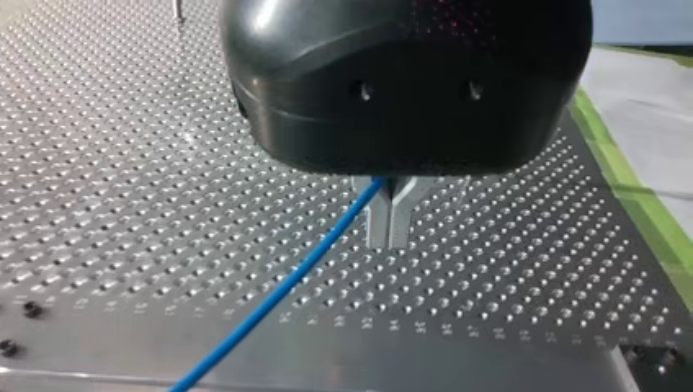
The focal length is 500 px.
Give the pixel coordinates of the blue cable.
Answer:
(277, 299)

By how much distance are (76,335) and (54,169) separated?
18.8 centimetres

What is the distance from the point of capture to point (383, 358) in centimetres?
34.1

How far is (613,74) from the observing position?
2.633ft

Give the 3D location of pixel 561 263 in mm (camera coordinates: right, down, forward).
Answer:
(184, 46, 439)

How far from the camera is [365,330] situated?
35.7cm

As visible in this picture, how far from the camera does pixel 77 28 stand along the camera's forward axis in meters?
0.656

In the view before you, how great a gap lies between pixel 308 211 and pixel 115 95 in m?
0.274

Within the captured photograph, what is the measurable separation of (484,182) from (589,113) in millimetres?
258

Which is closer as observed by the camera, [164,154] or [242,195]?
[242,195]

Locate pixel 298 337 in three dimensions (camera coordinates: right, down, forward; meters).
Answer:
(-0.037, 0.088, 0.345)

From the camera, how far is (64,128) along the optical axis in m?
0.491

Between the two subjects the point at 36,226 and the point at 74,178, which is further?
the point at 74,178

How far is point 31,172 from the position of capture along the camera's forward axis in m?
0.437

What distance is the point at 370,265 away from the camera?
40.5 cm

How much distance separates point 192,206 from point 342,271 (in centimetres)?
14.4

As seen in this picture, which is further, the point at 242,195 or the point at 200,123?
the point at 200,123

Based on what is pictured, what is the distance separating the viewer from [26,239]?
37.9cm
